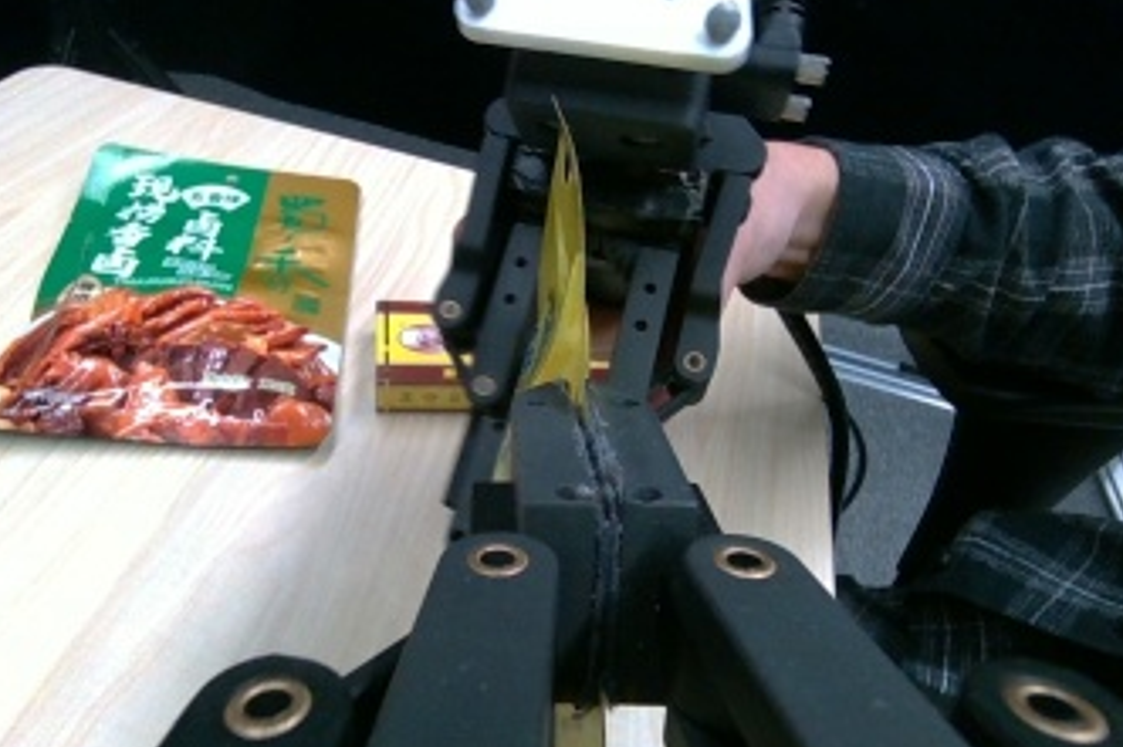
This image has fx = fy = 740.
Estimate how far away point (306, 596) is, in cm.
29.3
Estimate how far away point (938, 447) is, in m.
1.338
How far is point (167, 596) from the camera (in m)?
0.285
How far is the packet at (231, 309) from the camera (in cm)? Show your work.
Real size ~ 15.7 cm
Edges: (41, 285), (343, 323)
Size in pixels = sqrt((343 - 41)**2 + (323 - 285)**2) = 304 px
Depth = focal length * real size / size in pixels = 740 * 15.7 / 304 = 38.2 cm
